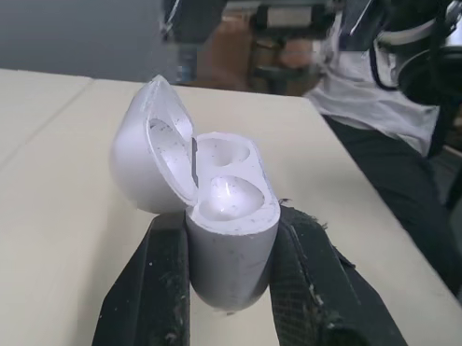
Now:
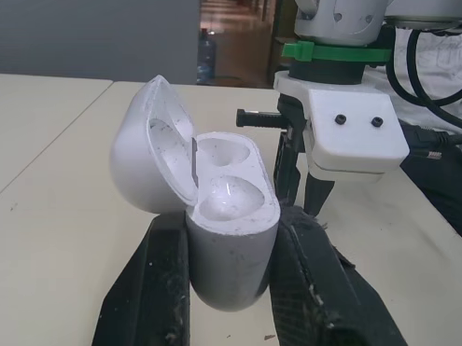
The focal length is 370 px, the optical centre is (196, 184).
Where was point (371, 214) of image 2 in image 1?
[335, 211]
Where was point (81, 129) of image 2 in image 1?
[64, 125]
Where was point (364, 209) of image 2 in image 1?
[329, 207]
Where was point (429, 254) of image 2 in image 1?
[385, 248]
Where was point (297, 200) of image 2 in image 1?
hidden
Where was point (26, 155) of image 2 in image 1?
[10, 149]
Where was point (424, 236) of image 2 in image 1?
[381, 232]
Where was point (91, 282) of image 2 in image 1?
[77, 269]
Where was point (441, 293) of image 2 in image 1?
[393, 282]
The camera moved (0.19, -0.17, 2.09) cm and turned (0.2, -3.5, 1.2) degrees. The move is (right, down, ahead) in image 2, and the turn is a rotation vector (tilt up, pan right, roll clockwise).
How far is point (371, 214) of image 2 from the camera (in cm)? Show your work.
Same point in image 1: (335, 211)
Lens distortion: small
Corrected for the turn = (335, 211) rotated by (-0.2, 3.5, -1.2) degrees = (362, 210)
Parallax in x = 362 - 371 = -9 px, too small to triangulate
Estimated depth ≈ 31.4 cm
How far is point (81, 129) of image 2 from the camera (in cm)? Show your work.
Same point in image 1: (64, 125)
Lens distortion: small
Corrected for the turn = (64, 125) rotated by (-0.2, 3.5, -1.2) degrees = (88, 130)
Parallax in x = 88 - 81 = 7 px, too small to triangulate
Estimated depth ≈ 45.2 cm
